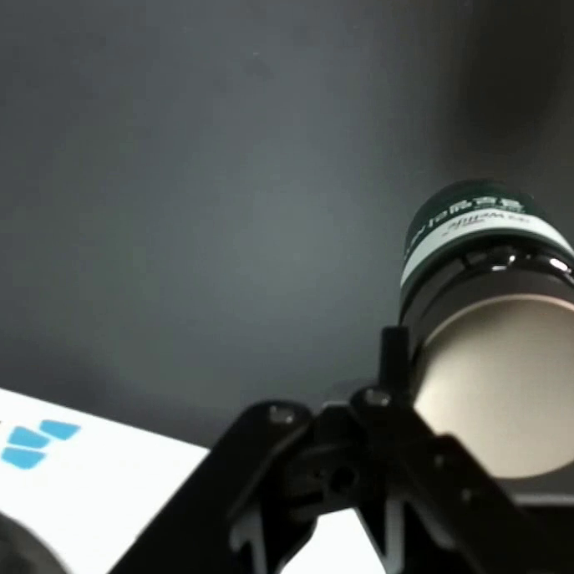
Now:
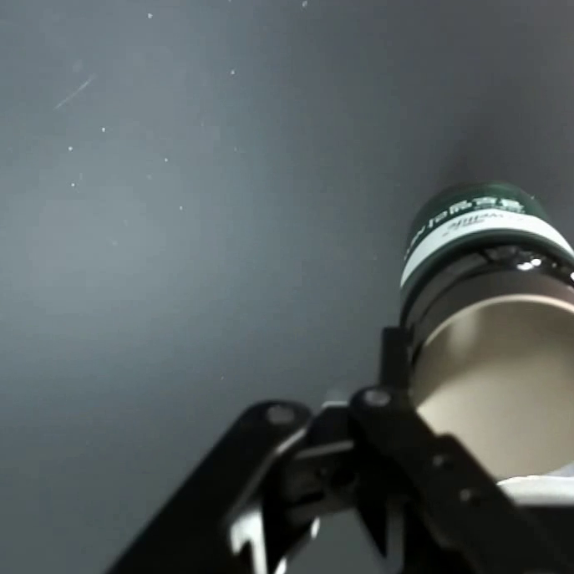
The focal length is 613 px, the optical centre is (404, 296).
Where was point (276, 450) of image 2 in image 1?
on the gripper
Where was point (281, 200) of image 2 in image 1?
out of view
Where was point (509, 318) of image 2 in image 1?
moved
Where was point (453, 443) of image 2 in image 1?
on the gripper
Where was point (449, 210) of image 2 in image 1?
moved
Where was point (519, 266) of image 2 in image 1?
moved
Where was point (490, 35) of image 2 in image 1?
out of view
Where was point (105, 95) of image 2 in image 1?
out of view
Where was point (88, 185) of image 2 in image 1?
out of view
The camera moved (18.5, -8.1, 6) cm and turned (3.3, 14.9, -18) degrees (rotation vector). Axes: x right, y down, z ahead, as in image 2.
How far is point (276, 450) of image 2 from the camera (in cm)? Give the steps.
Same point in image 1: it moves with the camera, so can't triangulate
Depth by eye: about 10.5 cm
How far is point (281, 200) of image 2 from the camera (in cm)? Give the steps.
Same point in image 1: out of view, so can't triangulate
Depth by eye: about 31.7 cm
